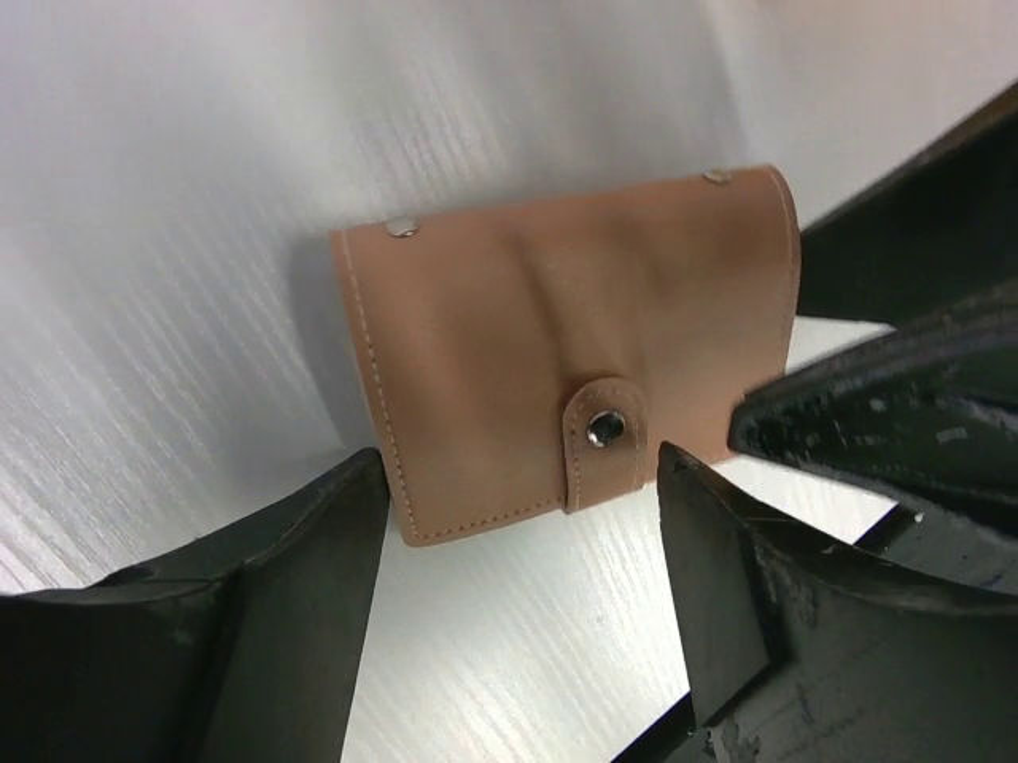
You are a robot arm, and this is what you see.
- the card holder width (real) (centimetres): 7.3
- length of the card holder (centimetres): 10.3
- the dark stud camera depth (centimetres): 14.5
